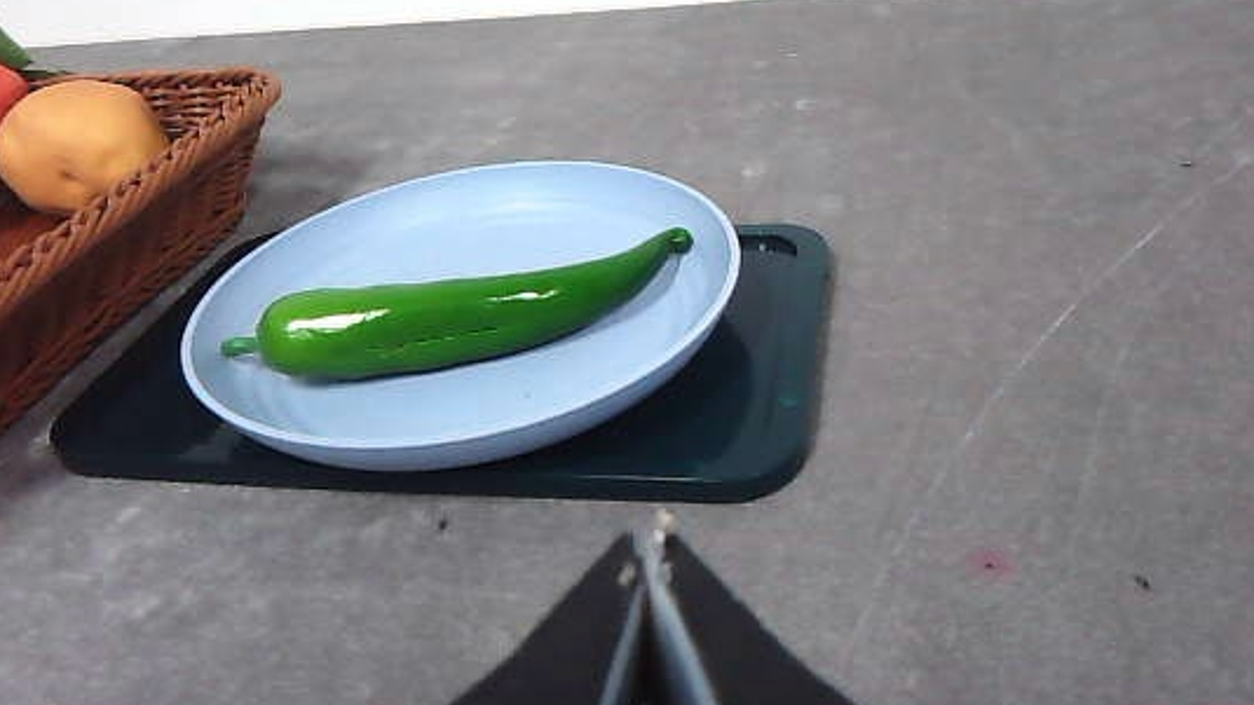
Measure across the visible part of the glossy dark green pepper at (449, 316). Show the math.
Actual span ≈ 15.2 cm
Edge pixels: (224, 355), (645, 284)
Apparent span = √((645 − 224)² + (355 − 284)²) = 427 px
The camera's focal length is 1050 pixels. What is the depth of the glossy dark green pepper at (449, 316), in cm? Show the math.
Distance = focal length × actual span / apparent span = 1050 × 15.2 / 427 = 37.4 cm
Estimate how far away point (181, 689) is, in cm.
28.0
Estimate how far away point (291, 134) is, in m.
0.611
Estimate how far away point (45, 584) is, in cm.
32.1
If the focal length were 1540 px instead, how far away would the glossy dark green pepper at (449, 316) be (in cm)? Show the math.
Distance = focal length × actual span / apparent span = 1540 × 15.2 / 427 = 54.8 cm
